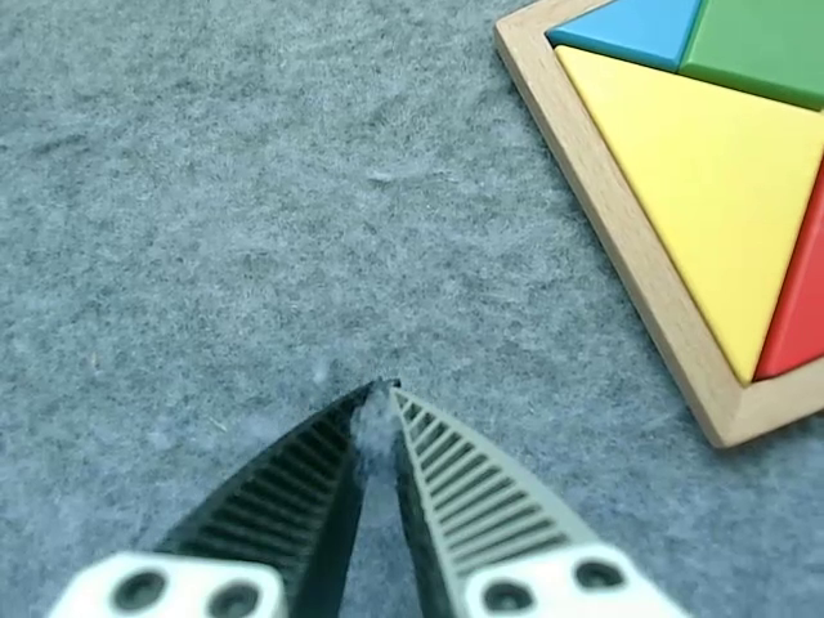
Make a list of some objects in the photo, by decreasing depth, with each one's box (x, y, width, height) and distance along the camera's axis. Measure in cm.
1. blue triangle block: [547, 0, 155, 72]; 15.3 cm
2. green block: [680, 0, 144, 111]; 14.9 cm
3. yellow triangle block: [556, 48, 268, 336]; 14.5 cm
4. wooden puzzle tray: [494, 0, 330, 447]; 13.2 cm
5. red block: [756, 160, 68, 220]; 13.2 cm

